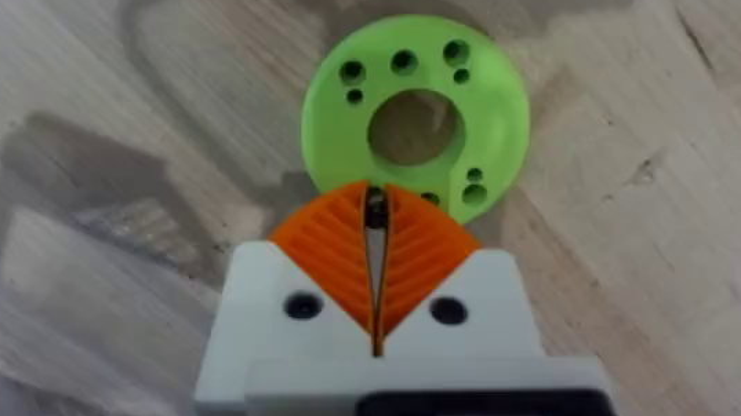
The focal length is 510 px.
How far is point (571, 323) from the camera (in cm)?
25.2
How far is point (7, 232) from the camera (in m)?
0.222
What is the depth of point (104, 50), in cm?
19.5
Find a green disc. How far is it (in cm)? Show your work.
Location: (414, 51)
Edges: (309, 87), (527, 137)
Apparent size = √((527 − 309)² + (137 − 87)²) = 224 px
Real size ≈ 9.1 cm
Depth = focal length × real size ÷ apparent size = 510 × 9.1 ÷ 224 = 20.7 cm
